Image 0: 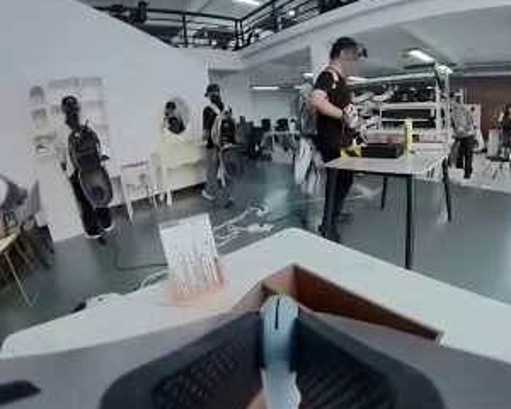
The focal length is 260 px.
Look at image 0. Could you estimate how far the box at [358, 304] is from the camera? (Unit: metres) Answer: 0.25
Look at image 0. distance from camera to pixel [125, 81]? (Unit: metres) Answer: 3.24
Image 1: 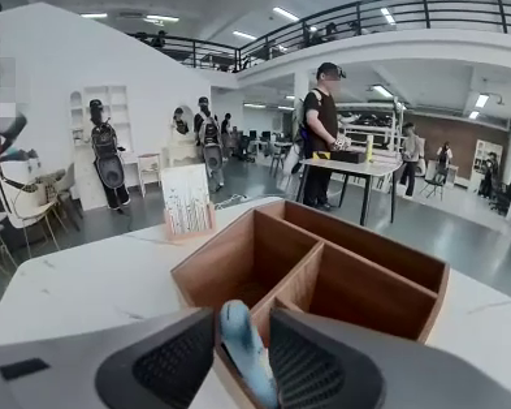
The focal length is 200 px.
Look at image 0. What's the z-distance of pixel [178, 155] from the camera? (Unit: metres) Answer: 3.69
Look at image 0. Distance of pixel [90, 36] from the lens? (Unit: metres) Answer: 2.77
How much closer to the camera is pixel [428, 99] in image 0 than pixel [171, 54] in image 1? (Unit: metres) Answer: 1.51
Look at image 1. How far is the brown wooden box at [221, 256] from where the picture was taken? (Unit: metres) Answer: 0.21
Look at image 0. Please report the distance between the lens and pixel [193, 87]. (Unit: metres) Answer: 4.04
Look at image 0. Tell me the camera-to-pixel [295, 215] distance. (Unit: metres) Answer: 2.77
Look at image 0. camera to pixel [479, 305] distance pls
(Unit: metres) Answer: 0.31
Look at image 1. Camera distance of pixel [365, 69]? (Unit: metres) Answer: 3.44
